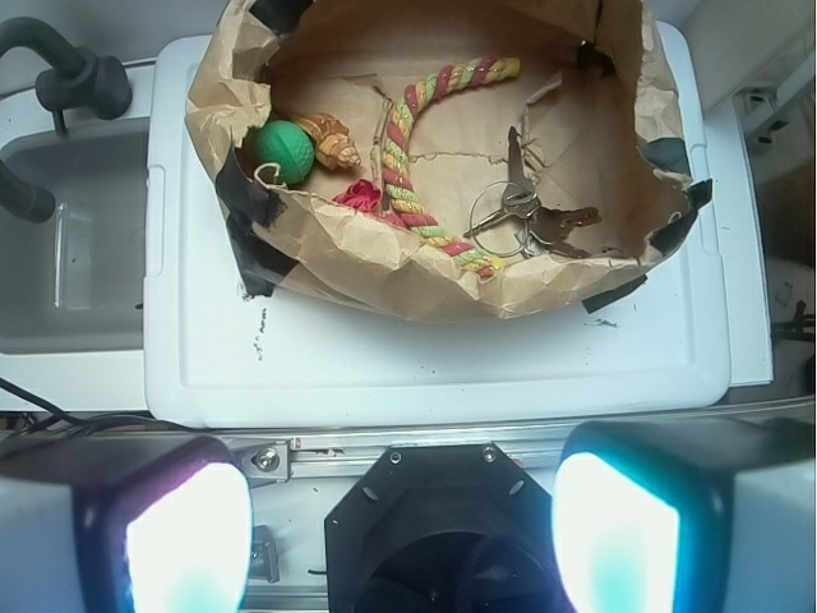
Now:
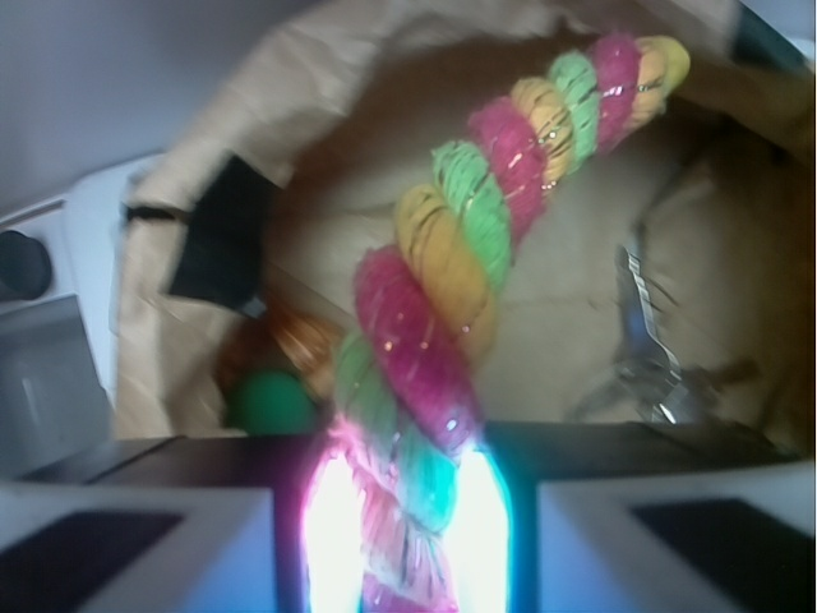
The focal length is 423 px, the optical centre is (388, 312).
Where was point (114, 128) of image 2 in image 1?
[203, 21]
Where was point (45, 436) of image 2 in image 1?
[90, 213]
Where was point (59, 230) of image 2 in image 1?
[149, 79]
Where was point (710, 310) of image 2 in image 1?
[568, 173]
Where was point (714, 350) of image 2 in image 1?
[570, 199]
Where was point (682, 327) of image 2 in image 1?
[548, 181]
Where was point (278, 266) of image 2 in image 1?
[291, 106]
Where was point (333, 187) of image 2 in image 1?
[334, 67]
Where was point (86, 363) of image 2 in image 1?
[140, 162]
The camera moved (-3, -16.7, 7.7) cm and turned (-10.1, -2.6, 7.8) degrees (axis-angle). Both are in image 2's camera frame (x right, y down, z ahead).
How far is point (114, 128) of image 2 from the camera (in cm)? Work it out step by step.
Same point in image 1: (203, 21)
Lens distortion: too large to triangulate
Depth by eye ≈ 19.6 cm
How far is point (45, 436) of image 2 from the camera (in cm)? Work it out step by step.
Same point in image 1: (90, 213)
Lens distortion: too large to triangulate
Depth by eye ≈ 22.0 cm
